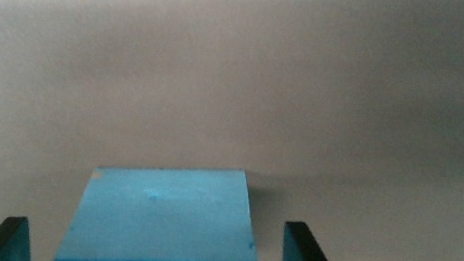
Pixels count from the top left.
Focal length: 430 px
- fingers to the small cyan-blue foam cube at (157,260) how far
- I'd put it at 0.041 metres.
